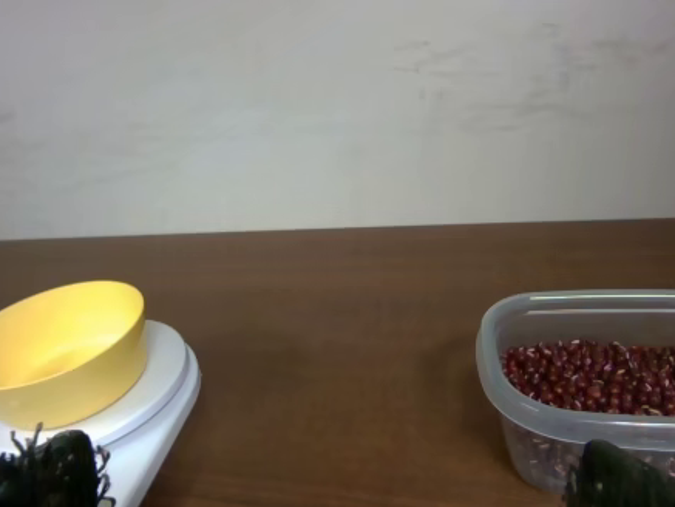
Query: Which way, and how far, should the hand shift sideways to be centered on the red-brown beans located at column 630, row 379? Reply in plain English.
Result: For the red-brown beans located at column 630, row 379: 16.4 cm to the right.
Query: From this vantage point, how far off is the red-brown beans located at column 630, row 379? Tell me briefly.
Result: The depth is 28.3 cm.
Query: distance from fingertips to the white scale located at column 152, row 404? Tell me briefly.
Result: 26.6 cm in a straight line.
Query: How far do I shift left or right to line up with the pale yellow bowl located at column 53, row 351? Tell me briefly.
Result: It's 21.6 cm to the left.
Query: How far is the pale yellow bowl located at column 53, row 351 in front of your fingers, counting only the gripper's forward direction? Tell me briefly.
Result: Around 24.2 cm to go.
